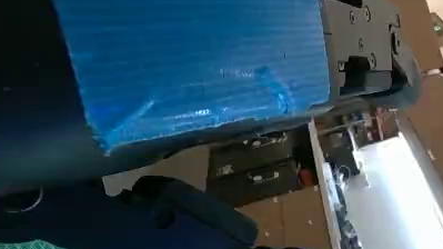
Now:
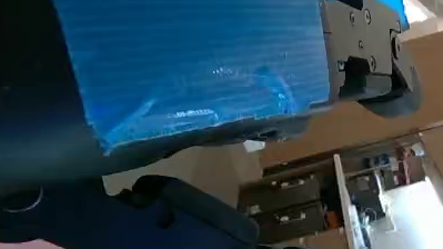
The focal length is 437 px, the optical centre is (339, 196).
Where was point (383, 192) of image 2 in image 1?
[357, 149]
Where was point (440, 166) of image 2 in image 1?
[414, 121]
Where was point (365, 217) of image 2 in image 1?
[339, 174]
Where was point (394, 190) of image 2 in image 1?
[368, 146]
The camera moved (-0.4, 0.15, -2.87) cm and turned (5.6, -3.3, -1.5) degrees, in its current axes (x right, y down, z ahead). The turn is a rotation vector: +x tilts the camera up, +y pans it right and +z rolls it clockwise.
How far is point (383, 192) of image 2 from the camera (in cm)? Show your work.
Same point in image 1: (357, 149)
Lens distortion: small
Corrected for the turn = (357, 149) rotated by (-5.6, 3.3, 1.5) degrees = (383, 193)
Parallax in y = 193 − 192 = 1 px, too small to triangulate
Depth by eye ≈ 374.9 cm
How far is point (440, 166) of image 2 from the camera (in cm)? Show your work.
Same point in image 1: (414, 121)
Lens distortion: small
Corrected for the turn = (414, 121) rotated by (-5.6, 3.3, 1.5) degrees = (441, 166)
Parallax in x = 441 − 440 = 1 px, too small to triangulate
Depth by eye ≈ 315.8 cm
